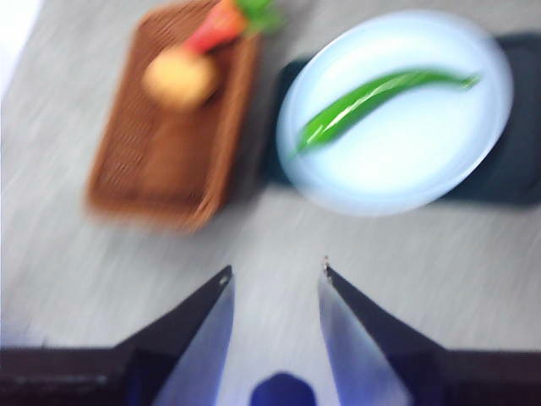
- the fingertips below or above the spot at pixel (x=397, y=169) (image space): below
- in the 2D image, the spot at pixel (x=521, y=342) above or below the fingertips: below
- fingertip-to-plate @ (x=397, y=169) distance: 252 millimeters
